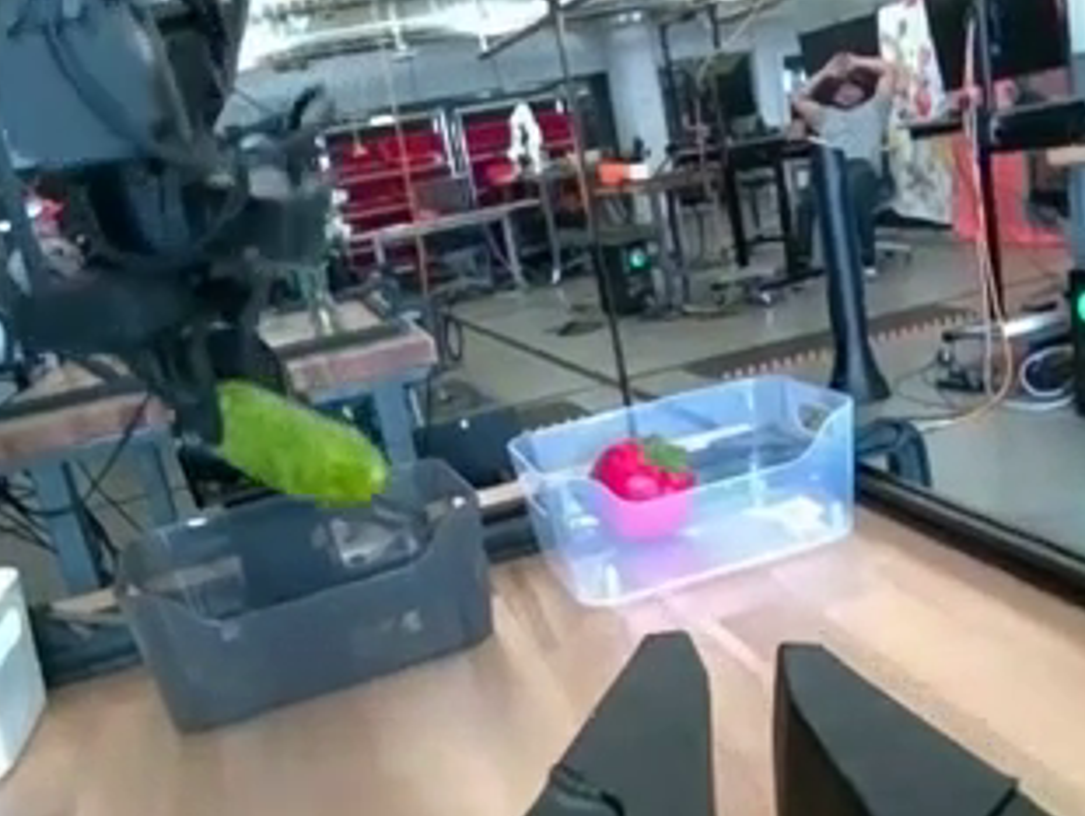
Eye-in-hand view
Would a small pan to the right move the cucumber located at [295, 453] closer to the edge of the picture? yes
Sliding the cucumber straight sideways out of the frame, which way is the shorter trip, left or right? left
